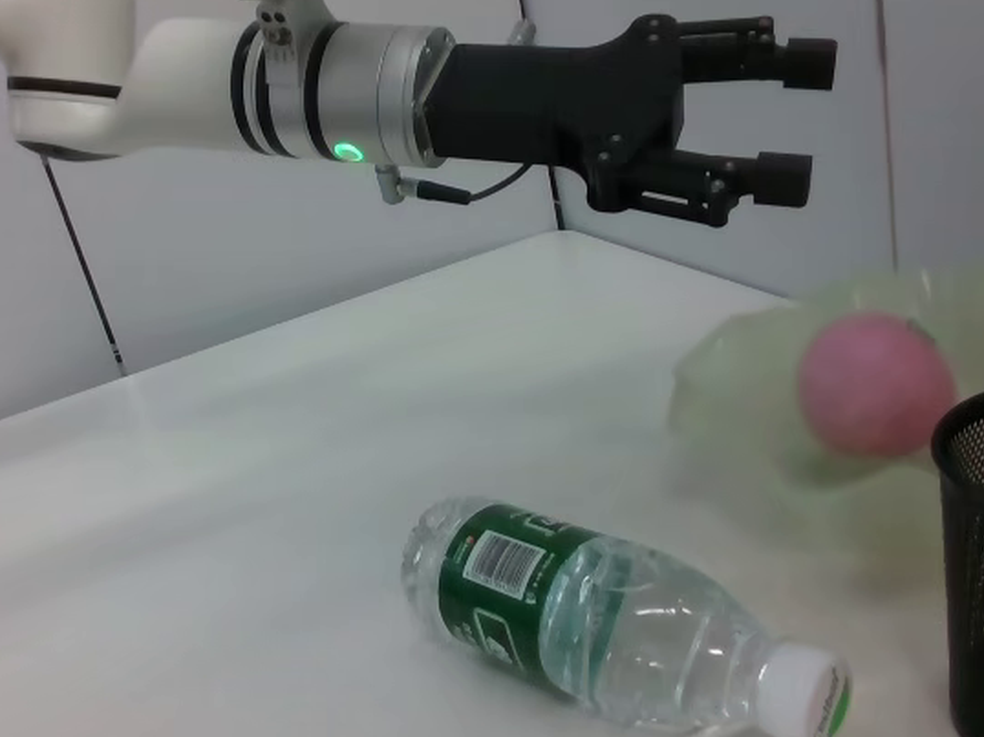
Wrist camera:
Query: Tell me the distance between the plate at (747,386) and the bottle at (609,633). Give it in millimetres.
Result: 216 millimetres
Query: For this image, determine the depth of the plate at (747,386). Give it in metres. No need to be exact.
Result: 0.56 metres
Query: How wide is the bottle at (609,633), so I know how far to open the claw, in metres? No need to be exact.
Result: 0.06 metres
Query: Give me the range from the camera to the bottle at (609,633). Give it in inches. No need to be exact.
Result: 15 inches
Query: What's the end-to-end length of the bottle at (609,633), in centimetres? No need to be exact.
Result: 19 centimetres
